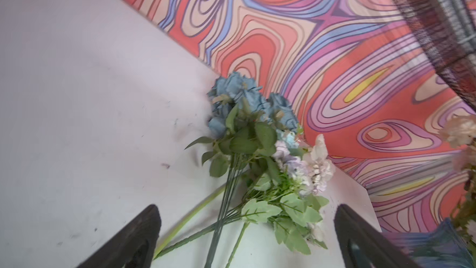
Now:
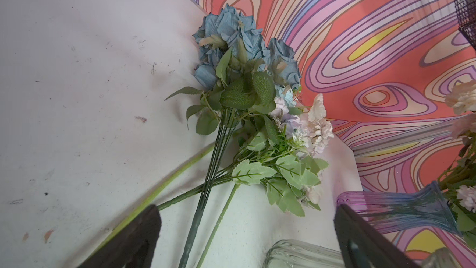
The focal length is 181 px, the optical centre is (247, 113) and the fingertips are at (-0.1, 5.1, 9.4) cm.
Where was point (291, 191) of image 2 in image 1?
[296, 230]
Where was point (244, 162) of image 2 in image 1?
[251, 201]
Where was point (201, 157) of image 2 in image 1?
[214, 197]
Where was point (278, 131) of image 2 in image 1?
[280, 172]
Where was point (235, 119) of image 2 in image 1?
[243, 162]
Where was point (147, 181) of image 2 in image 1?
[169, 220]
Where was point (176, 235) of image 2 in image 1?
out of view
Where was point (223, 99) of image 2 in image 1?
[232, 146]
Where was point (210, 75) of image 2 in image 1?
[221, 125]
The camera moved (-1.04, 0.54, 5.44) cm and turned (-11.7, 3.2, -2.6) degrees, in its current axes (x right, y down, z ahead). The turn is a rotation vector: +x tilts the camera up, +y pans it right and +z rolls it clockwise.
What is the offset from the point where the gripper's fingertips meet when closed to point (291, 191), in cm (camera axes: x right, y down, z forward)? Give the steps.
Same point in image 1: (296, 230)
Lens distortion: small, but non-square pixels can throw off triangulation
Estimated depth ≈ 27.4 cm
Right of the camera ≈ 6.7 cm
Down from the camera ≈ 11.1 cm
From the fingertips = (right, down, depth) − fingertips = (6.7, 11.1, 27.4) − (-0.1, 5.1, 9.4) = (6.8, 6.0, 18.0) cm
Is that point where the fingertips would close? no
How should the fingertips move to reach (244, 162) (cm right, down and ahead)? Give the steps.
Same point in image 1: (251, 201)
Lens distortion: small
Corrected for the turn = (251, 201) rotated by (11.7, -3.2, 2.6) degrees = (238, 159)
Disparity in x = 238 − 244 = -6 px, too small to triangulate
Estimated depth ≈ 25.8 cm
Right of the camera ≈ -0.5 cm
Down from the camera ≈ 6.6 cm
From the fingertips = (right, down, depth) − fingertips = (-0.5, 6.6, 25.8) − (-0.1, 5.1, 9.4) = (-0.4, 1.5, 16.4) cm
Is that point where the fingertips would close? no
